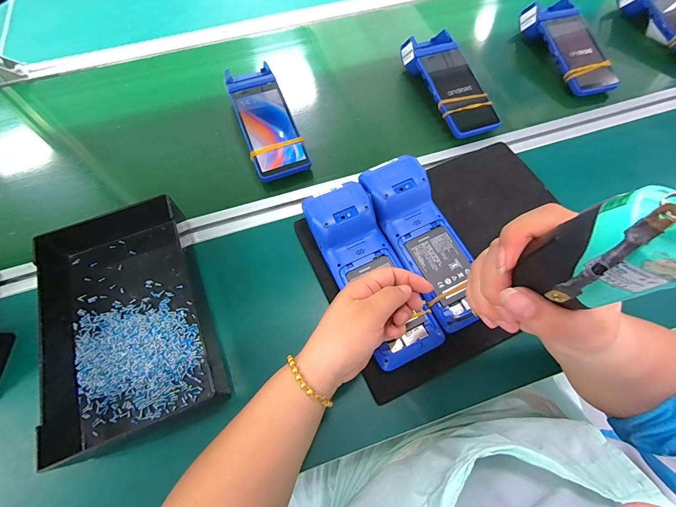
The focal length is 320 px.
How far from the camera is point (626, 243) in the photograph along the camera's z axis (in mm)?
116

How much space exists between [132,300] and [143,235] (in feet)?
0.299

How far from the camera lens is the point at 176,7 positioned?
0.671 meters

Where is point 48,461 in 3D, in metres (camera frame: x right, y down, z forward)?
(-0.260, 0.187, 0.285)

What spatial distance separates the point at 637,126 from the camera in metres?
0.508

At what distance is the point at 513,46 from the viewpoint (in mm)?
656

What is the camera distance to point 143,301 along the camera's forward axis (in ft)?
1.282

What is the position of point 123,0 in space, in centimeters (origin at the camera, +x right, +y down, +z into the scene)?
(-47.6, -56.3, 70.4)

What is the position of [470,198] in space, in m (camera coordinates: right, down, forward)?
(0.186, -0.077, 0.444)

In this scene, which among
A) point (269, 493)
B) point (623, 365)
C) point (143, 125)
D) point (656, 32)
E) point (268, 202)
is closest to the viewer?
point (623, 365)

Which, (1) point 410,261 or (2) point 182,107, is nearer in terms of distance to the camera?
(1) point 410,261

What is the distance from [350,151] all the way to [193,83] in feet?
1.115

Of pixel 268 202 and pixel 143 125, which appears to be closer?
pixel 268 202

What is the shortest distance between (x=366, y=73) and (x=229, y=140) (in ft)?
0.903

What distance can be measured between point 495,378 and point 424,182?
0.772 feet

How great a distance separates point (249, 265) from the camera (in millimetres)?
412

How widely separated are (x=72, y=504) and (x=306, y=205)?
39.2 cm

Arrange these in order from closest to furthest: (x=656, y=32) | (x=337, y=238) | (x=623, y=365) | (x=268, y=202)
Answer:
(x=623, y=365), (x=337, y=238), (x=268, y=202), (x=656, y=32)

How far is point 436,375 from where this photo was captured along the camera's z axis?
1.147 feet

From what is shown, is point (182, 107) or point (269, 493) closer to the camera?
point (269, 493)

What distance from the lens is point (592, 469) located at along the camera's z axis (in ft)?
0.797

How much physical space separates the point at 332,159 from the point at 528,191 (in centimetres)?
29.0

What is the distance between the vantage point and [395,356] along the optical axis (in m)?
0.342
